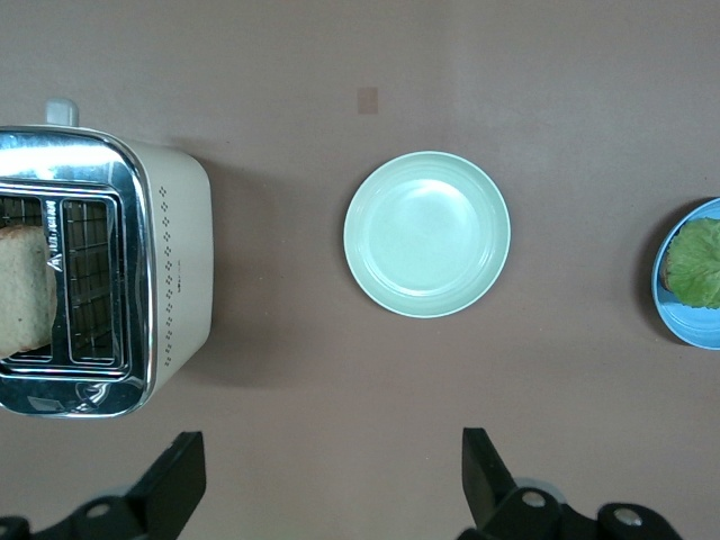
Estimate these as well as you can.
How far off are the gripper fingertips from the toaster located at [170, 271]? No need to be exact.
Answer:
29 cm
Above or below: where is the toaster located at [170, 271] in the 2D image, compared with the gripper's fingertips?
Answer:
above
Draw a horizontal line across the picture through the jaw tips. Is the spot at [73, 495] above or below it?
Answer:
below
